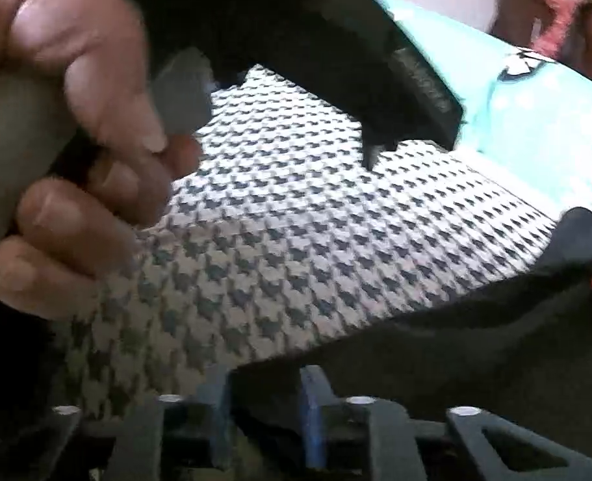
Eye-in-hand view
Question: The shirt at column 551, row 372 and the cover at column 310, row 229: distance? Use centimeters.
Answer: roughly 19.2 centimeters

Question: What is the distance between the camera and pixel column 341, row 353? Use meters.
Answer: I'd say 0.231 meters.

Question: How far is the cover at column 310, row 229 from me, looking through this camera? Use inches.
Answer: Maybe 13.8 inches.

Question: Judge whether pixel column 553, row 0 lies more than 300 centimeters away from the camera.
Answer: No.

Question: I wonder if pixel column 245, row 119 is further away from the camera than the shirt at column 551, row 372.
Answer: Yes.

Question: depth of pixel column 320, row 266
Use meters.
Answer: 0.310 meters.

